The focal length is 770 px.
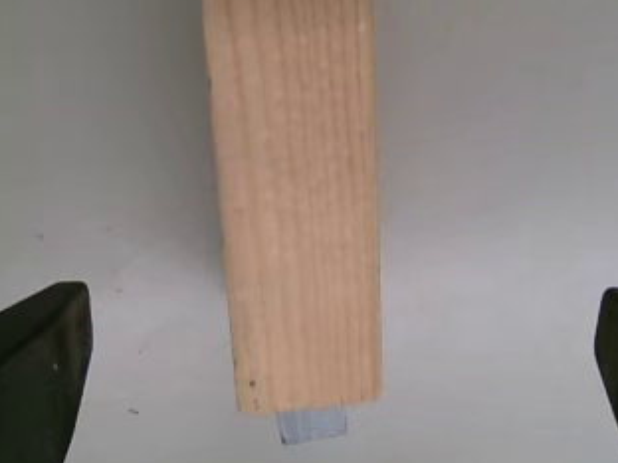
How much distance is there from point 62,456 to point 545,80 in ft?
0.596

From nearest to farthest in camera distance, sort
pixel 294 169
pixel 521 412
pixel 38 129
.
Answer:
pixel 294 169
pixel 38 129
pixel 521 412

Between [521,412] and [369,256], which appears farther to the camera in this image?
[521,412]

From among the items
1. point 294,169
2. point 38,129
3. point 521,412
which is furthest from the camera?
point 521,412

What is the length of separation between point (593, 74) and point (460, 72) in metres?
0.040

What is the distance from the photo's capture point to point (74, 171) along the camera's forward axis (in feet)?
0.749

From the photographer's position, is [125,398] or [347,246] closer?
[347,246]

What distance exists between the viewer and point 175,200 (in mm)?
235

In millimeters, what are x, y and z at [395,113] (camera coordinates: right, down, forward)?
(26, -35, 229)

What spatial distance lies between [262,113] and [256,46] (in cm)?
1.4

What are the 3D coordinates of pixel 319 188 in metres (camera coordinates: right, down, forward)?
(0.002, -0.009, 0.167)

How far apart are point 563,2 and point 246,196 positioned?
0.118 m

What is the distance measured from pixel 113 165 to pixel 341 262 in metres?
0.090

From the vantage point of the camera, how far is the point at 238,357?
0.596 ft

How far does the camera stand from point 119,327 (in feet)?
0.818

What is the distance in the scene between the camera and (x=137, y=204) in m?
0.234

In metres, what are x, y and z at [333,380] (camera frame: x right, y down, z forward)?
(0.006, 0.035, 0.186)

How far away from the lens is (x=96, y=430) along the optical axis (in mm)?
263

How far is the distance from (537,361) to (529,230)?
0.158 feet

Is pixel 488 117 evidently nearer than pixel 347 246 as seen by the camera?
No

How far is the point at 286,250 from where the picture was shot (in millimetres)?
172

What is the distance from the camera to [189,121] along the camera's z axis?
225 millimetres

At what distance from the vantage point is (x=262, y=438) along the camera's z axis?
26.9 cm
